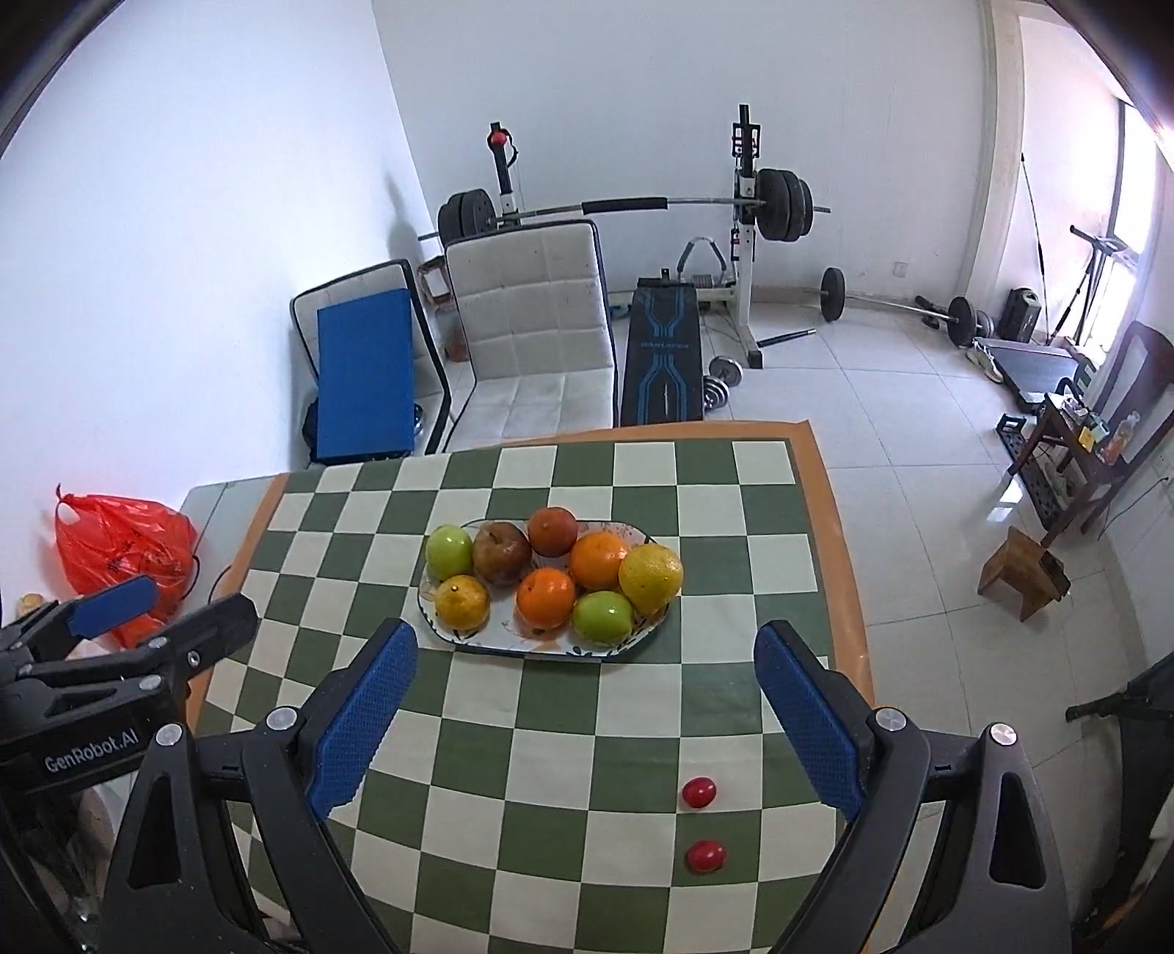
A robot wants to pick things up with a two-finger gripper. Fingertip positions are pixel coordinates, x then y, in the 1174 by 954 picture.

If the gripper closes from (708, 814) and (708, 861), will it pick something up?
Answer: No

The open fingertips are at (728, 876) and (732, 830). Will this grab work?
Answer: No

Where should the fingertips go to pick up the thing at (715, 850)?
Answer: [[679, 873], [729, 837]]

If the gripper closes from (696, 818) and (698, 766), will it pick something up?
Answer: Yes

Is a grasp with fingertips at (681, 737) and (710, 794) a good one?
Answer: No

